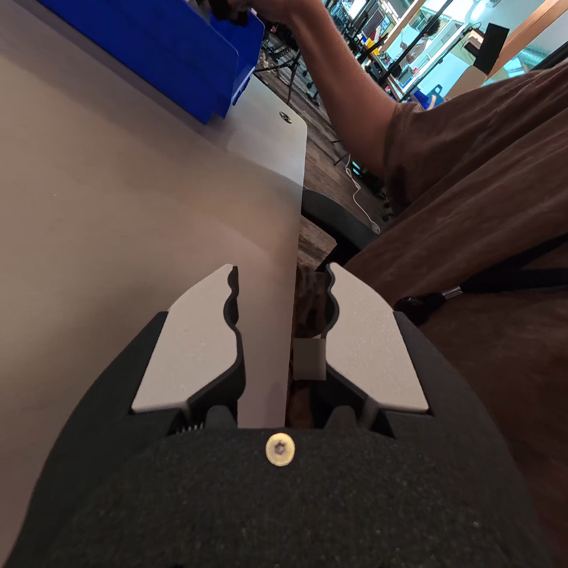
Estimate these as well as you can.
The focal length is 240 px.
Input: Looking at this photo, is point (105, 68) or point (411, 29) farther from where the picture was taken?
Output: Point (411, 29)
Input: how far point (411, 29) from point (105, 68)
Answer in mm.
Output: 6548 millimetres
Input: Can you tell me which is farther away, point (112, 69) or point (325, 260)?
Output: Point (325, 260)
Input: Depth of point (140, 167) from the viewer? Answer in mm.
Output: 244 millimetres
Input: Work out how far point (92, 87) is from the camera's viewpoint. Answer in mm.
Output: 255 millimetres
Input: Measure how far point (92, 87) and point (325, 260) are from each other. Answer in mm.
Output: 448 millimetres
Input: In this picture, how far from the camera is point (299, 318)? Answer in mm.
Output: 332 millimetres
